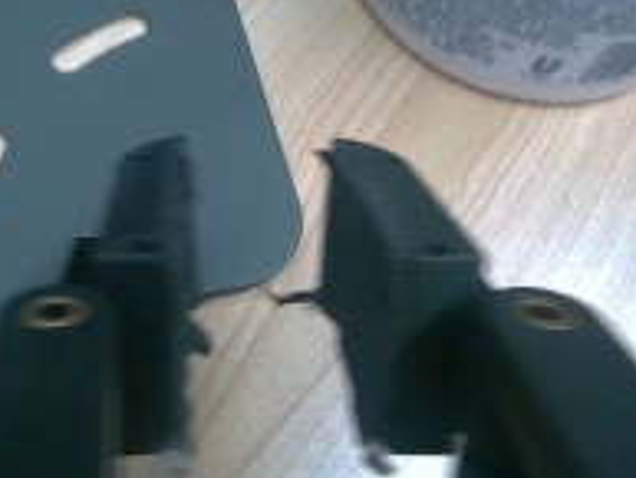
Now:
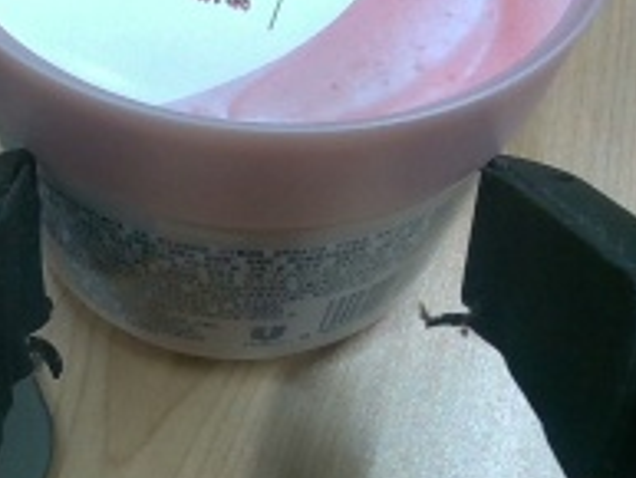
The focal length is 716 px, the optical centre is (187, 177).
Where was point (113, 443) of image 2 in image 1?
hidden
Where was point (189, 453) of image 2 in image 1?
hidden
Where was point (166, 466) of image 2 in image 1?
hidden
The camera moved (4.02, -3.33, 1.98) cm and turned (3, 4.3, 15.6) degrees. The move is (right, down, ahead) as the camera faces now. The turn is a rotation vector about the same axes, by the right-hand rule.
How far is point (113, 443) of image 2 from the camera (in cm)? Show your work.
In image 1: hidden, so can't triangulate
Depth by eye ≈ 13.1 cm
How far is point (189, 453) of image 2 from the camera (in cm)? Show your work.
In image 1: hidden, so can't triangulate
Depth by eye ≈ 13.0 cm
